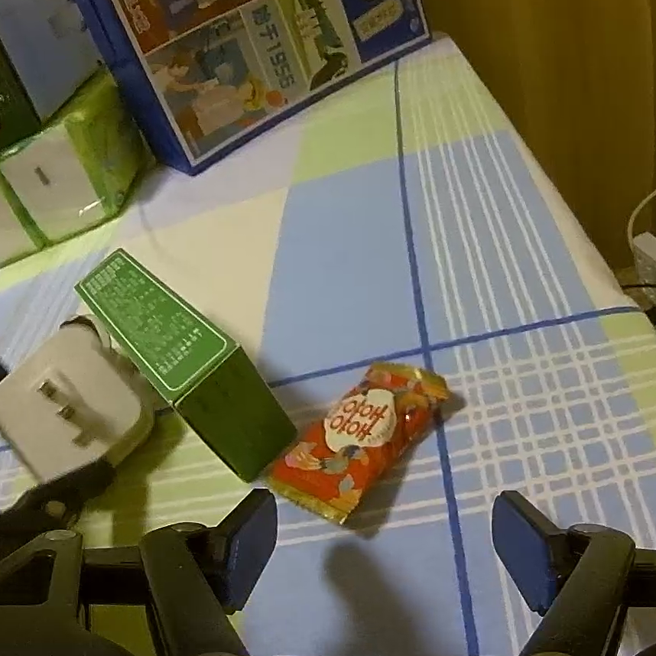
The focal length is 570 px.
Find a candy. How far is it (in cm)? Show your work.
Location: (344, 451)
Edges: (298, 504), (418, 368)
Span in pixels = sqrt((418 - 298)^2 + (504 - 368)^2) = 181 px
Physical span: about 6.9 cm
Depth = focal length * physical span / span in pixels = 570 * 6.9 / 181 = 21.7 cm
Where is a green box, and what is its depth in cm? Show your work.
Location: (195, 365)
Edges: (156, 390), (220, 330)
Span in pixels = sqrt((220 - 156)^2 + (390 - 330)^2) = 88 px
Physical span: about 3.0 cm
Depth = focal length * physical span / span in pixels = 570 * 3.0 / 88 = 19.4 cm
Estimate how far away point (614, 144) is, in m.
0.662
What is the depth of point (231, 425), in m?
0.202
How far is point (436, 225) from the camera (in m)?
0.297
